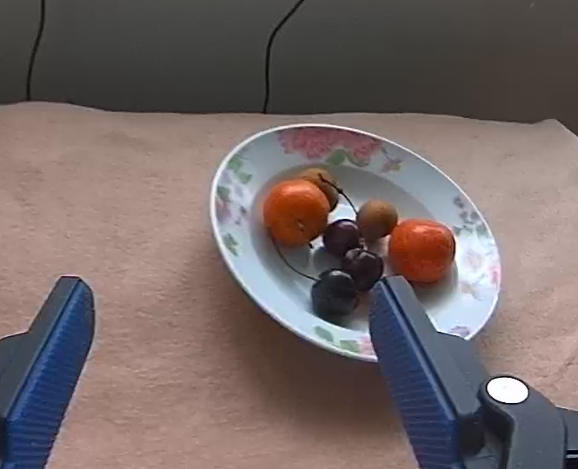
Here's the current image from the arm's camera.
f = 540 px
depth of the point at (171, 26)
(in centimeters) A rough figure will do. 46
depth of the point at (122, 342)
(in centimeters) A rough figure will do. 24
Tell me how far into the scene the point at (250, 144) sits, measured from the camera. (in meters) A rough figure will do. 0.32
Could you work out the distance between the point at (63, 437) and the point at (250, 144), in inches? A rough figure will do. 8
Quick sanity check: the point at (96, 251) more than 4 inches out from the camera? yes
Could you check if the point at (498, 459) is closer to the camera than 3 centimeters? no
